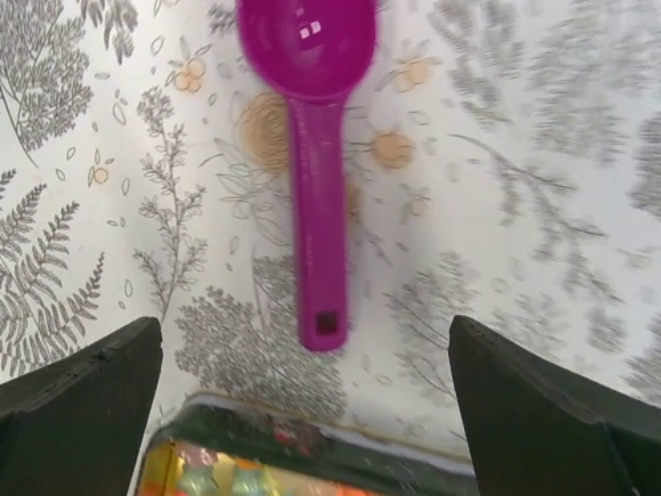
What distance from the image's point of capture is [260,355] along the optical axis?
26.0cm

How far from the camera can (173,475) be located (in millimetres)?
256

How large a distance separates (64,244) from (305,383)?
0.142 m

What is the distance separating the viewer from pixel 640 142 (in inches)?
9.85

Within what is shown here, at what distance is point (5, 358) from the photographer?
265 millimetres

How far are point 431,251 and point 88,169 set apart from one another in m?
0.176

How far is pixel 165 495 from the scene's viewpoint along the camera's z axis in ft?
0.840

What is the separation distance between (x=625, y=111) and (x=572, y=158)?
0.107ft

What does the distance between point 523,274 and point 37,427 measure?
224 mm

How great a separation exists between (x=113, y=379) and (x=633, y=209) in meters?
0.241

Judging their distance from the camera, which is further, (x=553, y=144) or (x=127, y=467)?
(x=553, y=144)

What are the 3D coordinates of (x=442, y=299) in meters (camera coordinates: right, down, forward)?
(0.054, 0.025, 0.256)

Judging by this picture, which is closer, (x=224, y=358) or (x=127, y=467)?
(x=127, y=467)

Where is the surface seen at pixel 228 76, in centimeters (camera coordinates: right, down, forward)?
(-5.0, -8.4, 25.6)

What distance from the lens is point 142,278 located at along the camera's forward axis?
26.1 centimetres

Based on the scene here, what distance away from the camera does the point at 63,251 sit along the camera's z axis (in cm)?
26.2

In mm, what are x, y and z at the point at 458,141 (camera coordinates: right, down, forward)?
(61, -51, 253)

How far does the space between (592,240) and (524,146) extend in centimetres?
5.5

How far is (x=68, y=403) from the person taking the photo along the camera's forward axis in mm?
89

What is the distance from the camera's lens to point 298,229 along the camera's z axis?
0.239 m

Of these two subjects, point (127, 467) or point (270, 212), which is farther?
point (270, 212)
